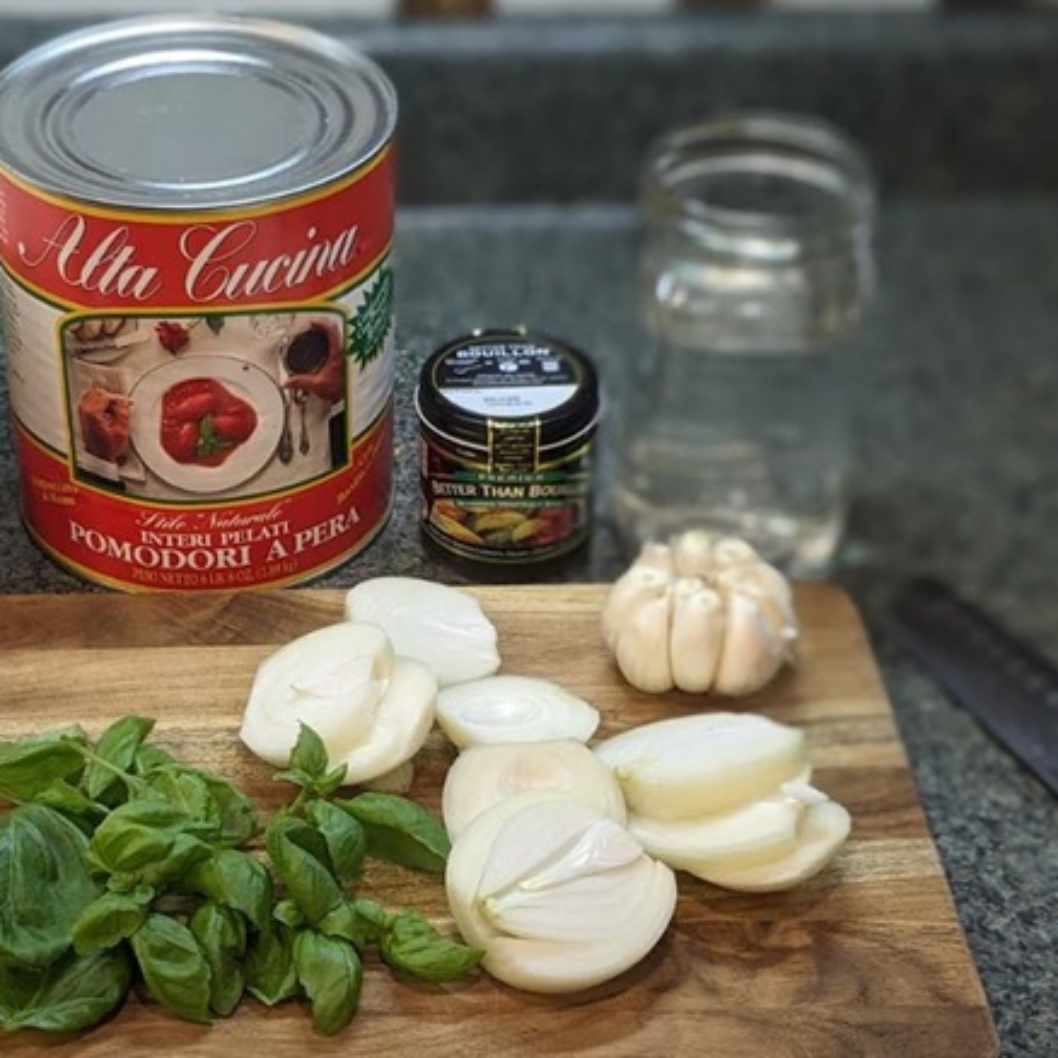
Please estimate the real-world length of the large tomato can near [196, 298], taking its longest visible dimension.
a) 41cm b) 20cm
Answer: b
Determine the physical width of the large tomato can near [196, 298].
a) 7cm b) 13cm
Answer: b
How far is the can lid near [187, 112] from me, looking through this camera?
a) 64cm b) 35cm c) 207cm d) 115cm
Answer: d
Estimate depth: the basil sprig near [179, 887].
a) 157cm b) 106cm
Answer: b
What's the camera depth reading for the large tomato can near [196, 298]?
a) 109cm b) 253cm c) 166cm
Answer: a
